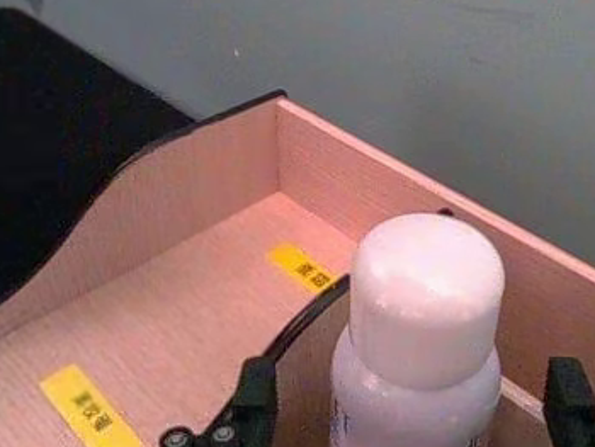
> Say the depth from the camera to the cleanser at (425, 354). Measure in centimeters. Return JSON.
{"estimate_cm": 14.8}
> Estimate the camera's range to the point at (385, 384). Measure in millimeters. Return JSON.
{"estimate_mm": 160}
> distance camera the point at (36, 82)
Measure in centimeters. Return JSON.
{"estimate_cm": 62.8}
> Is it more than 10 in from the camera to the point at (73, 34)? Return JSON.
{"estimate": true}
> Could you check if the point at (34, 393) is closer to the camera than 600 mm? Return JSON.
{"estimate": true}
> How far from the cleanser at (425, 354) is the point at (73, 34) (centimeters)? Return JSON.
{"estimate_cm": 64.1}
